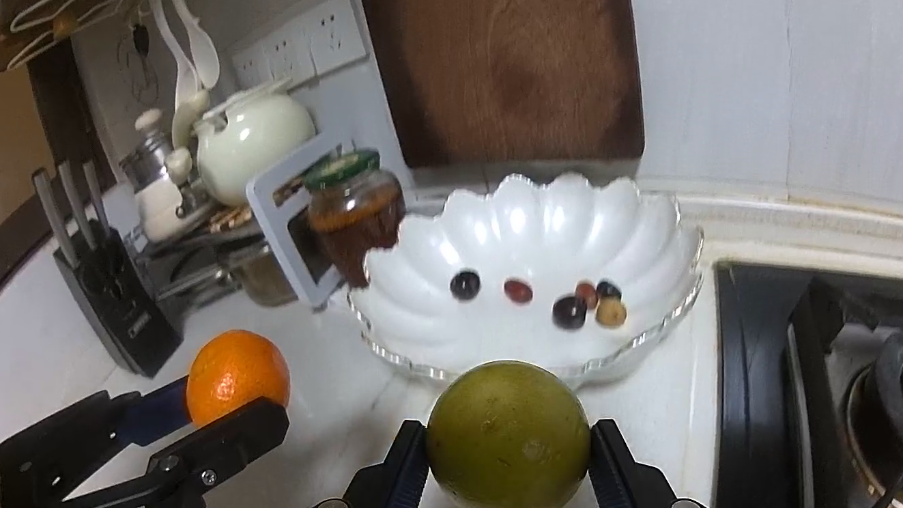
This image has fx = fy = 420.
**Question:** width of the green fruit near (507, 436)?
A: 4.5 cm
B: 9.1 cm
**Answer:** A: 4.5 cm

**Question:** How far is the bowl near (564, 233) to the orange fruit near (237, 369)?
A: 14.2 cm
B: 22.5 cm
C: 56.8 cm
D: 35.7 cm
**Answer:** D: 35.7 cm

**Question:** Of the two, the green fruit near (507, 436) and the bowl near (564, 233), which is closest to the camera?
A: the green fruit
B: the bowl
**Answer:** A: the green fruit

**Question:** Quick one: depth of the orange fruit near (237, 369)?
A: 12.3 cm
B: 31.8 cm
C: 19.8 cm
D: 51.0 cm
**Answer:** A: 12.3 cm

